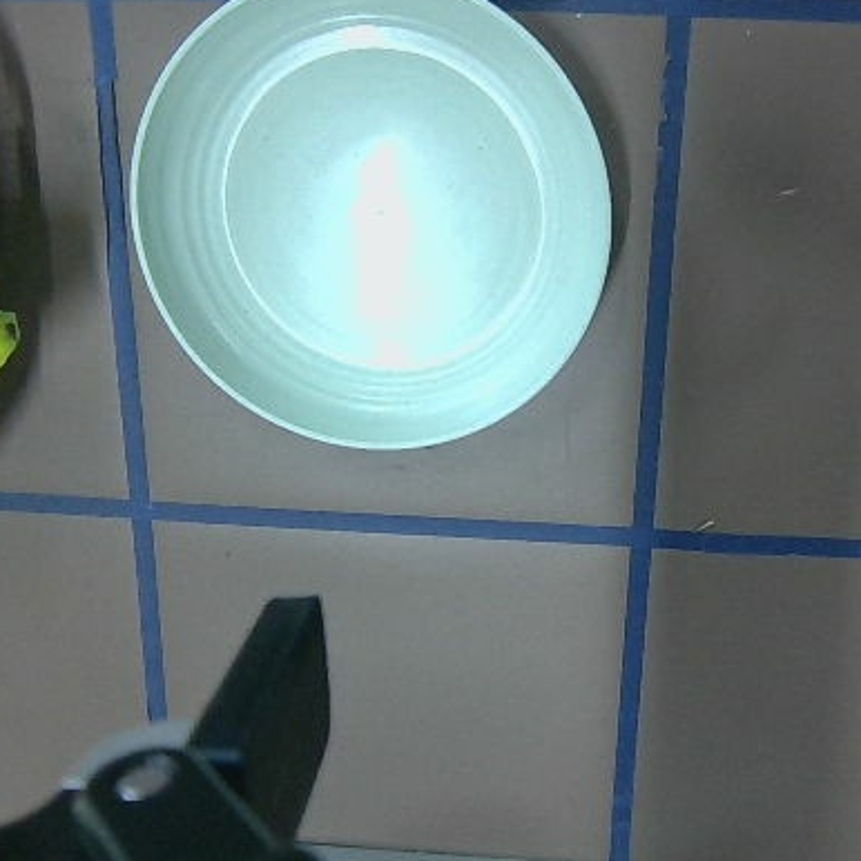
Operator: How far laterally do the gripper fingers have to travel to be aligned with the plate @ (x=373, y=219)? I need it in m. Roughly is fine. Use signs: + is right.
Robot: -0.10
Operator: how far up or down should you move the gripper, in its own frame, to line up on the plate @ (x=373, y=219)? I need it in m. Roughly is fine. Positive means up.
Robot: 0.04
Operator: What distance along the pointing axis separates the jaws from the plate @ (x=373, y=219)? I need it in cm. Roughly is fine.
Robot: 29
